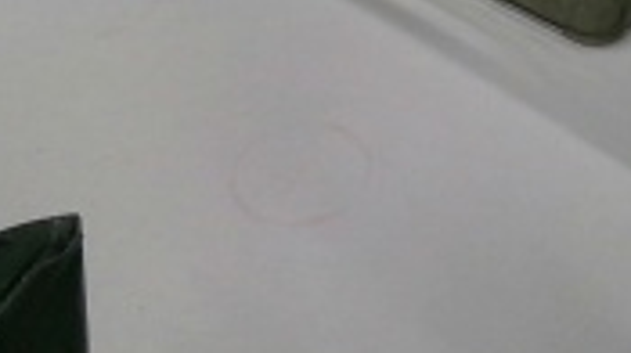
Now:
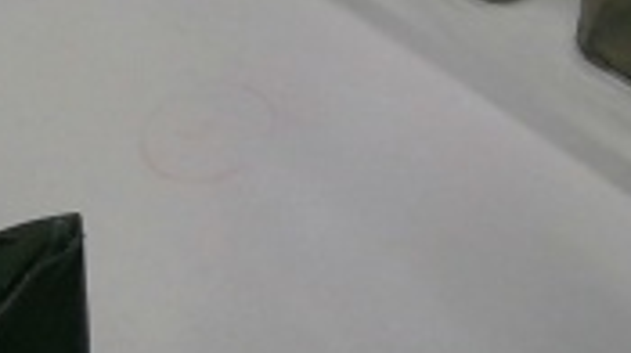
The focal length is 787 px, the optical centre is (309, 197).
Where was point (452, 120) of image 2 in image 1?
[558, 165]
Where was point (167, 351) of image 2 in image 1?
out of view
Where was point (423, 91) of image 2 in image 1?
[524, 135]
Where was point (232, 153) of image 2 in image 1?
[328, 195]
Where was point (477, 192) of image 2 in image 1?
[593, 241]
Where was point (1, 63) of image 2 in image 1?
[79, 99]
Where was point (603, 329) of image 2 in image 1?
out of view
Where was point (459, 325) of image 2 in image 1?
out of view
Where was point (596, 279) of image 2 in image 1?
out of view
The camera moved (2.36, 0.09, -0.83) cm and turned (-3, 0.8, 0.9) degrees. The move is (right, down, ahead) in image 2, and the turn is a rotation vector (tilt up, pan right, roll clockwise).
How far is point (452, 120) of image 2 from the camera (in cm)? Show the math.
Same point in image 1: (558, 165)
Lens distortion: small
With the camera's turn undone = (558, 165) rotated by (3, -0.8, -0.9) degrees = (546, 120)
Shift in x = 546 − 452 = 94 px
Pixels from centre = 546 − 309 = 237 px
Depth = (focal length × move right − pixels from centre × move ahead) ÷ shift = (787 × 2.36 − 237 × (-0.83)) ÷ 94 = (1857.32 − (-196.71)) ÷ 94 = 2054.03 ÷ 94 = 21.9 cm
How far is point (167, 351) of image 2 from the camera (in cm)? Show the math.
Same point in image 1: out of view, so can't triangulate
Depth ≈ 18.3 cm
